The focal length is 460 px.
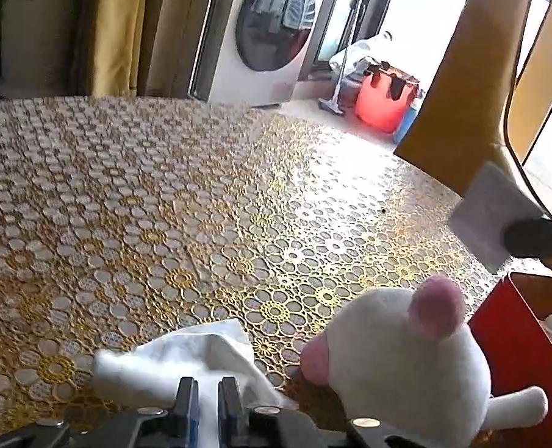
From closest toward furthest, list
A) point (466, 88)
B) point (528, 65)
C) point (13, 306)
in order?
1. point (13, 306)
2. point (466, 88)
3. point (528, 65)

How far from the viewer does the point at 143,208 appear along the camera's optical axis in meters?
0.333

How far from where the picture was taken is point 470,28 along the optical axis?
71.5 cm

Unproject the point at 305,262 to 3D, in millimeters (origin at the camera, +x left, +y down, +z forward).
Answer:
(-22, 28, 341)

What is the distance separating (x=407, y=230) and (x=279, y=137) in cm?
18.0

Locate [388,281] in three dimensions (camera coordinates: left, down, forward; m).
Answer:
(-0.090, 0.044, 0.356)

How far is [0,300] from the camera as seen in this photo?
22.3cm

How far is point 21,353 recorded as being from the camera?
202mm

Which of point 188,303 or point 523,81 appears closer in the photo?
point 188,303

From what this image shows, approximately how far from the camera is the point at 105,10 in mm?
1226

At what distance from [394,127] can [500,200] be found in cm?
216.5

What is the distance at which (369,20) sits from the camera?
2428 mm

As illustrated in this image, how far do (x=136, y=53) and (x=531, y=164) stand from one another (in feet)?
5.794

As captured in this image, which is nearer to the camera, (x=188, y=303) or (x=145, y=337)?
(x=145, y=337)

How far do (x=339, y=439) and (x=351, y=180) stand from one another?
414 millimetres

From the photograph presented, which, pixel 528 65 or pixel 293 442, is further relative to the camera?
pixel 528 65

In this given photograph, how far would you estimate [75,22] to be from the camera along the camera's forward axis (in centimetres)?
131.2

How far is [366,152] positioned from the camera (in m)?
0.565

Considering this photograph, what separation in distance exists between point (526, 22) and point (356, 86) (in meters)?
1.735

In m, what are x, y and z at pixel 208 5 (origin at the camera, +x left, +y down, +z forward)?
(0.193, -0.713, 1.347)

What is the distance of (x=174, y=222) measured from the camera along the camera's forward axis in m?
0.331

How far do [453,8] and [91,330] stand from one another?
102.49 inches

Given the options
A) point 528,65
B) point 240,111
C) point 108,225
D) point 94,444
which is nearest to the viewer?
point 94,444
